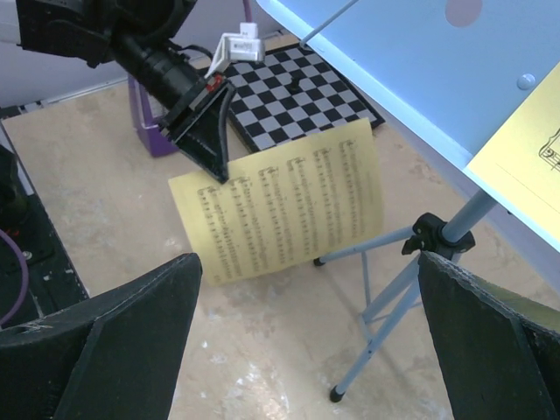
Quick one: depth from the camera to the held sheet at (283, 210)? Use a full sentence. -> Looking through the camera, the held sheet at (283, 210) is about 53.8cm away.
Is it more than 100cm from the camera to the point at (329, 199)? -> nope
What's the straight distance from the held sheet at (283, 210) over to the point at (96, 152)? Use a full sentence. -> As the crow flies, the held sheet at (283, 210) to the point at (96, 152) is 43.1cm.
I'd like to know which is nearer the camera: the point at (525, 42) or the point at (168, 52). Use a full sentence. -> Comparing how far the point at (525, 42) and the point at (168, 52) are from the camera, the nearer is the point at (525, 42).
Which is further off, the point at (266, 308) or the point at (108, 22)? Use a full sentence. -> Of the point at (266, 308) and the point at (108, 22), the one farther from the camera is the point at (266, 308).
